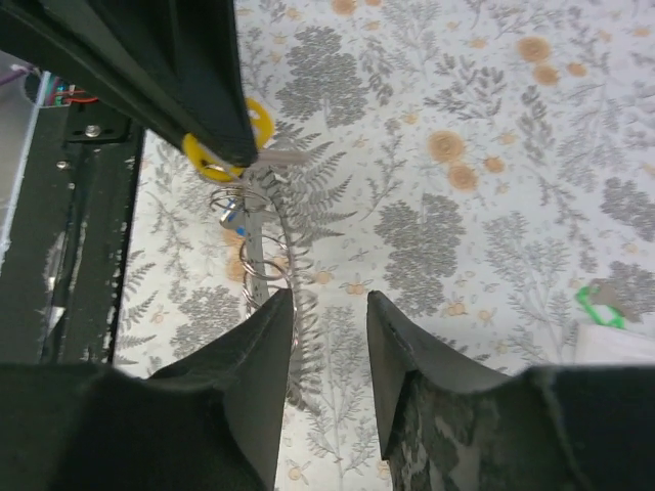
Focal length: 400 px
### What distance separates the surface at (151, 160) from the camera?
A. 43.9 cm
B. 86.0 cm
A

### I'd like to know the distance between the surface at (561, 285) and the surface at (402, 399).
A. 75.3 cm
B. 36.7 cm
B

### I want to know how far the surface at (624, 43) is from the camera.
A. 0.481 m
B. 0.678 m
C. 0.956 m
A

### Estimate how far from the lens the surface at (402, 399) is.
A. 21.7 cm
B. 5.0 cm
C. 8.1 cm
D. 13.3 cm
C

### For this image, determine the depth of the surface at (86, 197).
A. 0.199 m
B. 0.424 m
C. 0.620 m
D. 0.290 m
B

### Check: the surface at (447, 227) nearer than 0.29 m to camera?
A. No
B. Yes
A

